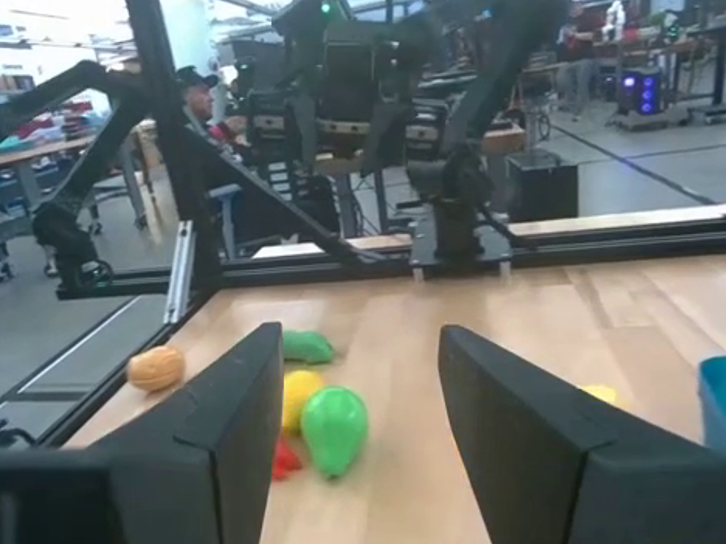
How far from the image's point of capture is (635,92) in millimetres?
4837

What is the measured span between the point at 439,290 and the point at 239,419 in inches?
22.23

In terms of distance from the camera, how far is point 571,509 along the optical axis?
0.064m

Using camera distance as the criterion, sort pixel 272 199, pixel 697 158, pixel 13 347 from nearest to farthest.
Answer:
pixel 272 199, pixel 13 347, pixel 697 158

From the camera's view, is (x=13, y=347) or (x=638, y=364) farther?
(x=13, y=347)

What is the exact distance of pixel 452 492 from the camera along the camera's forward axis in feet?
1.080

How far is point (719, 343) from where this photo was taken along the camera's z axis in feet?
1.448

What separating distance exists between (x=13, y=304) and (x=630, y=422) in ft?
14.482

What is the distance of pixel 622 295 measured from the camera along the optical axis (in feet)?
1.792

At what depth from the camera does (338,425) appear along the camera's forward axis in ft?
1.145

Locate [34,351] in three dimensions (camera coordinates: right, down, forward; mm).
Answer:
(-1875, 452, 2703)

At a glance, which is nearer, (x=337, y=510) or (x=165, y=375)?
(x=337, y=510)

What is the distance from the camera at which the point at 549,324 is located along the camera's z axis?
0.509 meters

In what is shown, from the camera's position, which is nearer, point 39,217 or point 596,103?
point 39,217

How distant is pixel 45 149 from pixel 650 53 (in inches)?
205.26

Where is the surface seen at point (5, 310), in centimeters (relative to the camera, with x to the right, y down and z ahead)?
(-263.8, 28.7, 346.6)

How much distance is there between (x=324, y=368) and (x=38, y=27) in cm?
542.1

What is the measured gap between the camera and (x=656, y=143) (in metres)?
4.565

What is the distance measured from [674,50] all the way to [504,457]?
225.74 inches

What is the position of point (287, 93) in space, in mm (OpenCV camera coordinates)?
(-71, -167, 463)

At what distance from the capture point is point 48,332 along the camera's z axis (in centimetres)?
296.4

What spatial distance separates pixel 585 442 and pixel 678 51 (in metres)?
5.753

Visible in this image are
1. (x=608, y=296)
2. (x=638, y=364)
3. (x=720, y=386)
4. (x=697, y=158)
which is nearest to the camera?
(x=720, y=386)
